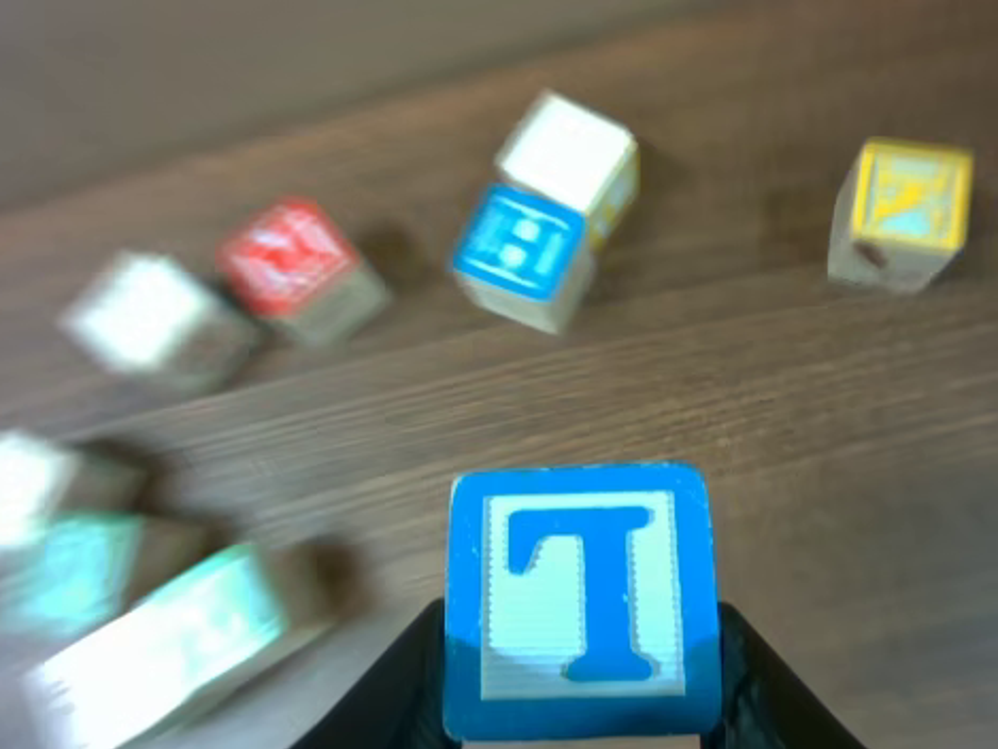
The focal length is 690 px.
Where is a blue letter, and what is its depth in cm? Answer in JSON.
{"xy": [601, 524], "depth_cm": 8.4}
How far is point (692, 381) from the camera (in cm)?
22.2
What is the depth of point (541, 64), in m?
0.26
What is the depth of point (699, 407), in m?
0.22
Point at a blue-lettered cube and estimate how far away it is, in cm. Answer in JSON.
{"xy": [581, 647], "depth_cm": 8.0}
